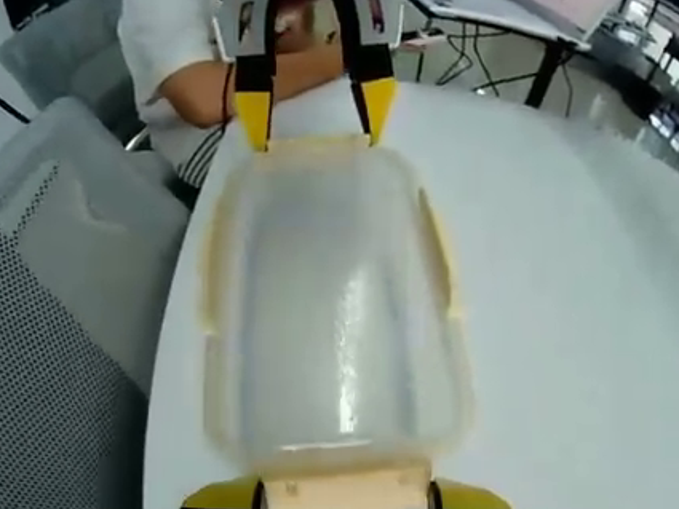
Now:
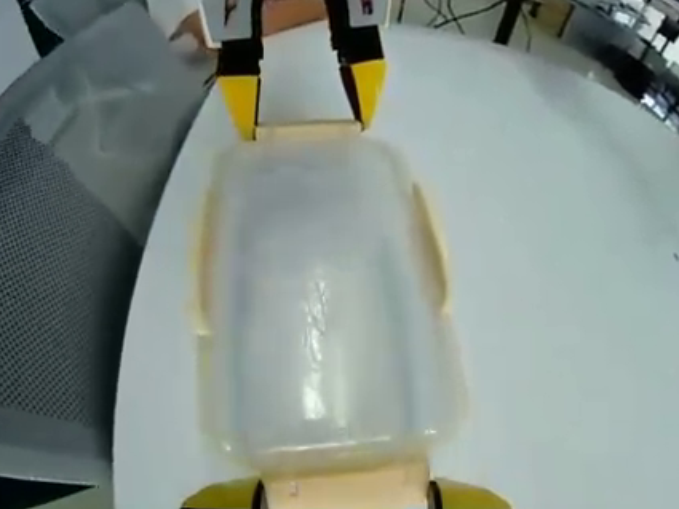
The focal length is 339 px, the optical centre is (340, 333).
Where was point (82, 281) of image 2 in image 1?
out of view
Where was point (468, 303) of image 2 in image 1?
out of view
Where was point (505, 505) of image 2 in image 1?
on the gripper
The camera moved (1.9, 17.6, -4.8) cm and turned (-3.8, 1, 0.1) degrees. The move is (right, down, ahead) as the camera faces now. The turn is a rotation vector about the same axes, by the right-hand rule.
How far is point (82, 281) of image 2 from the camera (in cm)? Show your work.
In image 1: out of view, so can't triangulate
Depth by eye ≈ 21.4 cm
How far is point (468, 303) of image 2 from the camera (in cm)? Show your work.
In image 1: out of view, so can't triangulate
Depth by eye ≈ 22.7 cm
